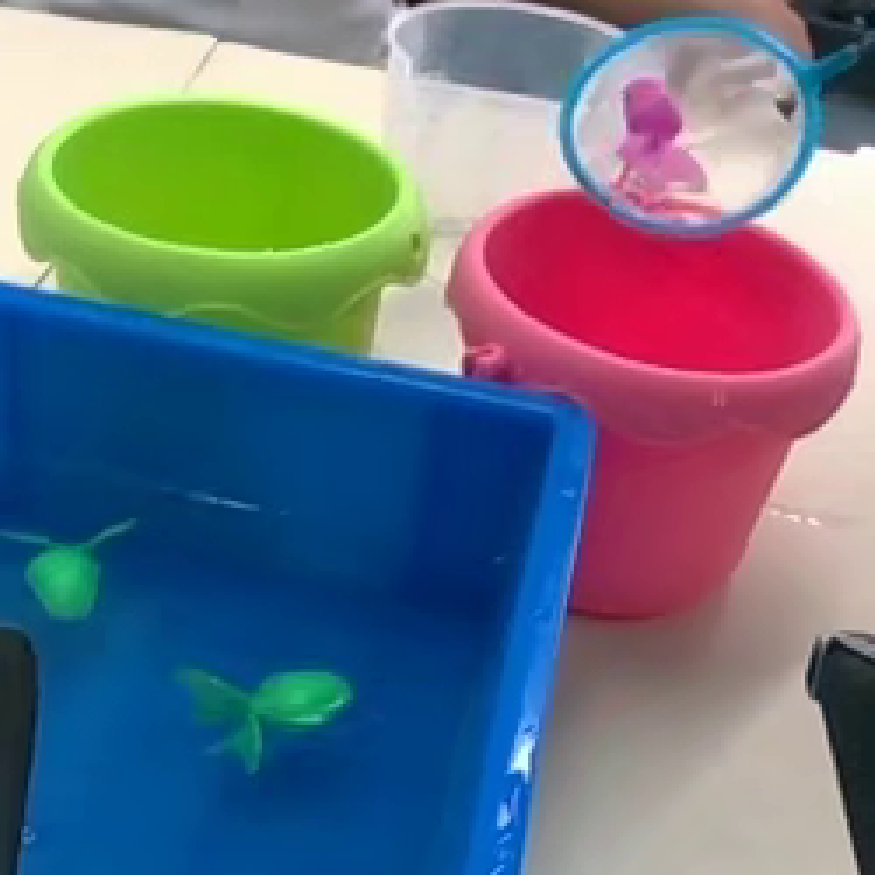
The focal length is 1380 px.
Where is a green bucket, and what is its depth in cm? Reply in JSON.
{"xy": [239, 215], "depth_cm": 42.8}
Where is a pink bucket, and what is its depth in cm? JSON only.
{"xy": [701, 407], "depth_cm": 32.2}
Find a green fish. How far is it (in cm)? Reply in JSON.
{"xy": [302, 694], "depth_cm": 32.0}
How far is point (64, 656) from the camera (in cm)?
33.1
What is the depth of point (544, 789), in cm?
32.2
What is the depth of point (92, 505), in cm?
36.1
